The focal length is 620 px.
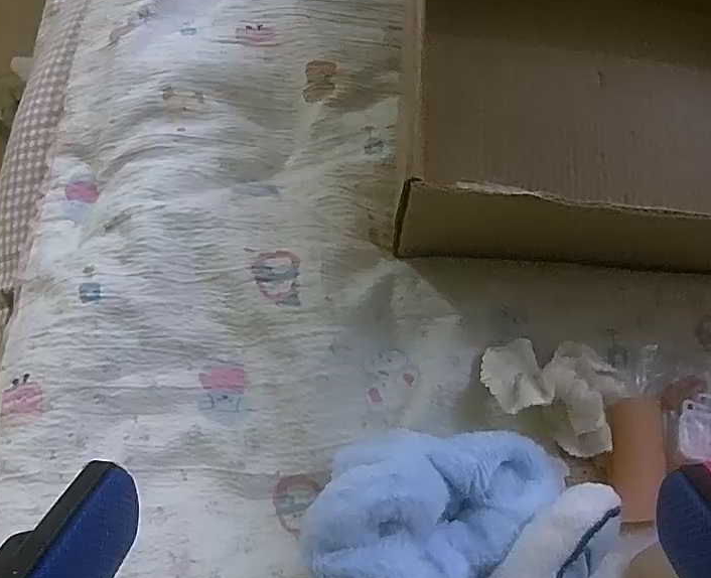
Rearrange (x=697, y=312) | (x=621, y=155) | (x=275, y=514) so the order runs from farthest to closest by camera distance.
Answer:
(x=621, y=155), (x=697, y=312), (x=275, y=514)

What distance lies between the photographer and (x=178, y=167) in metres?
0.29

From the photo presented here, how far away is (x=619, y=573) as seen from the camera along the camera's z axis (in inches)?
7.72

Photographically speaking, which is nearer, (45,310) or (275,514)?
(275,514)

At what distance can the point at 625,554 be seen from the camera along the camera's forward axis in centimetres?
20.1

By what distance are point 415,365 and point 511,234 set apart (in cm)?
6.3

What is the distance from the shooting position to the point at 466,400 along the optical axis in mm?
235

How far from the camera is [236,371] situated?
23.8 centimetres

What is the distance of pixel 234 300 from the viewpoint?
0.25m

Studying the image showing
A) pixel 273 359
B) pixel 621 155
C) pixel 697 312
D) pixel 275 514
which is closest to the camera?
pixel 275 514

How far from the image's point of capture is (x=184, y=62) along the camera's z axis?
1.039 feet

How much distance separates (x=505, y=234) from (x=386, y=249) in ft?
0.19

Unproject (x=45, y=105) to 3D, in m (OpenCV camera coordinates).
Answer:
(-0.192, -0.112, 0.337)

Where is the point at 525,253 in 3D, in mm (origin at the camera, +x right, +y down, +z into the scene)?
(72, -15, 257)

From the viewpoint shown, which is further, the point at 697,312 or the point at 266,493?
the point at 697,312

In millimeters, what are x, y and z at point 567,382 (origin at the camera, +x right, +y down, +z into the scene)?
(78, 35, 219)

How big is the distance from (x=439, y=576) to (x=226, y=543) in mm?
78

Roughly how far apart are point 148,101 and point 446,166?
16.0 centimetres

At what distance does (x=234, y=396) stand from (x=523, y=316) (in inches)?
4.86

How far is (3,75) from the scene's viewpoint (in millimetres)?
868

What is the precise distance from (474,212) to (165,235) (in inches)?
5.36

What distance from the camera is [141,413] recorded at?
22.8 cm

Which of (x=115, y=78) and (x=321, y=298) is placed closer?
(x=321, y=298)
